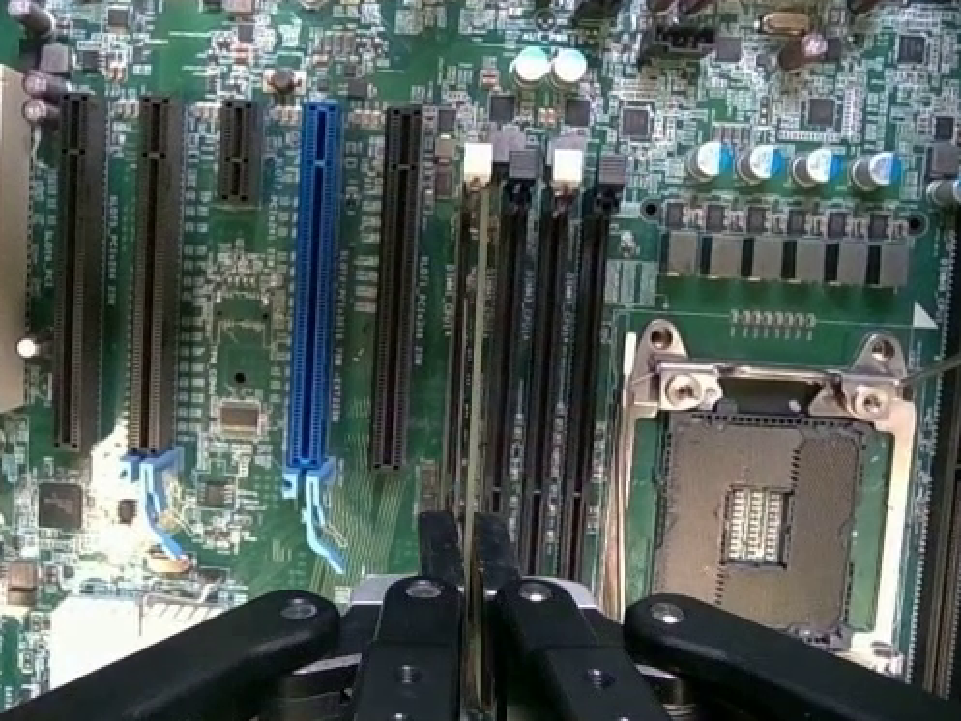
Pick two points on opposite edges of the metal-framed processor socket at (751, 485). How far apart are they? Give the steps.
Real size ≈ 7.3 cm
Edge pixels: (623, 474), (908, 500)
Size in the image = √((908 - 623)² + (500 - 474)²) = 286 px
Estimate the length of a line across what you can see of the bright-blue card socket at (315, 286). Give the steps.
Real size ≈ 9.0 cm
Edge pixels: (306, 473), (324, 102)
Size in the image = √((324 - 306)² + (473 - 102)²) = 371 px
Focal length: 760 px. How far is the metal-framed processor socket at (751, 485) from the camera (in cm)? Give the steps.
Distance from the camera = focal length · real size / size in the image = 760 · 7.3 / 286 = 19.4 cm
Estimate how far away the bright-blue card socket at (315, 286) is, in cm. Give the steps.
Distance from the camera = focal length · real size / size in the image = 760 · 9.0 / 371 = 18.4 cm
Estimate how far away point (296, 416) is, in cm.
18.8
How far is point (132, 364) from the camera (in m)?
0.190
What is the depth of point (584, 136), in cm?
19.0
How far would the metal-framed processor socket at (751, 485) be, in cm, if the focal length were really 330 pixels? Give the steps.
Distance from the camera = focal length · real size / size in the image = 330 · 7.3 / 286 = 8.4 cm
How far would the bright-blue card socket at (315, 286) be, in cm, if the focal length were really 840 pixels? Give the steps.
Distance from the camera = focal length · real size / size in the image = 840 · 9.0 / 371 = 20.4 cm
